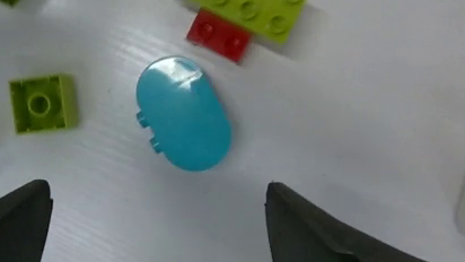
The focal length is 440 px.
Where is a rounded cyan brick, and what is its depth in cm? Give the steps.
Pixel: (183, 112)
Opposite edges: (154, 62), (211, 168)
Size in the image = √((211 - 154)² + (168 - 62)²) = 120 px
Actual size ≈ 6.3 cm
Distance = focal length · actual size / size in the image = 440 · 6.3 / 120 = 23.1 cm
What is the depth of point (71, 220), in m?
0.276
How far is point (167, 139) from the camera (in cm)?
23.4
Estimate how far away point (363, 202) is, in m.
0.258
